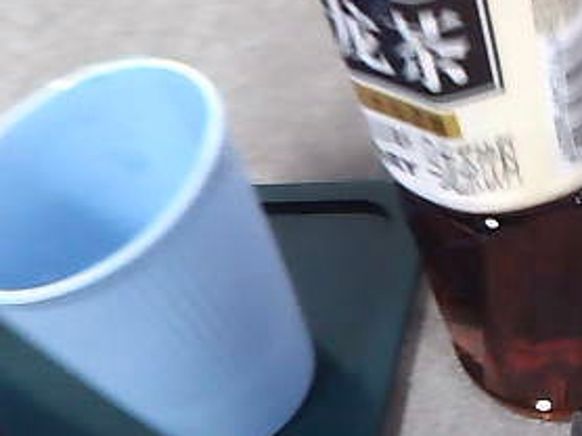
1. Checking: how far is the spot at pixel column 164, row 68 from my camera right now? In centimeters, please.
around 25.9 cm
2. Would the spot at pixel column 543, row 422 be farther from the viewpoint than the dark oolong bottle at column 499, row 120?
yep
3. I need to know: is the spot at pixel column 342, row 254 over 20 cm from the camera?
yep
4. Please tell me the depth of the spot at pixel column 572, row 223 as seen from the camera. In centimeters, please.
around 19.3 cm
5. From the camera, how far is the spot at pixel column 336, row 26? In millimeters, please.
around 176 mm
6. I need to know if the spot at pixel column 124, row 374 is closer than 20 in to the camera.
yep
